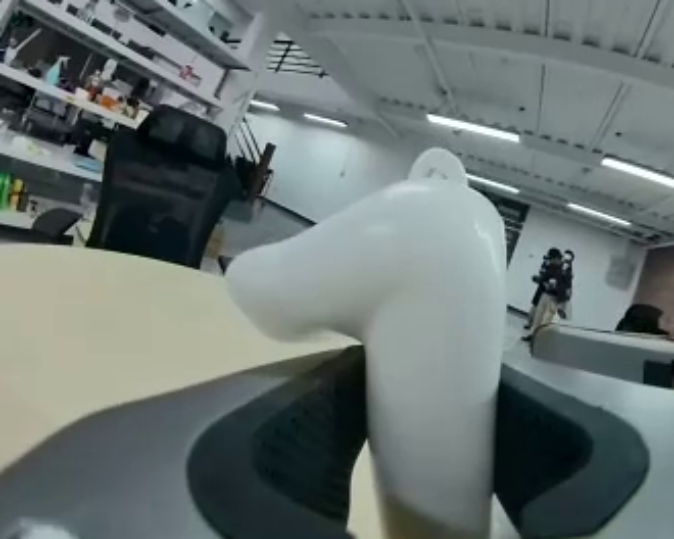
3.8 meters: is point (129, 119) farther than that from the camera? True or false? Answer: false
Tell me how far into the scene point (417, 72) sits, measured from the camera. I need it in metres. Number only. Answer: 3.07
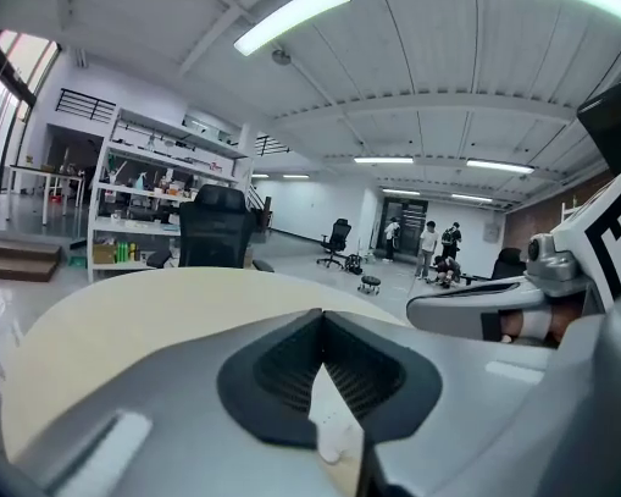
3.9 meters: is point (203, 147) farther than that from the camera? True or false? Answer: false
Tell me how far into the scene point (272, 98) sits, measured from the camera. I need it in metres. Number only. Answer: 2.34
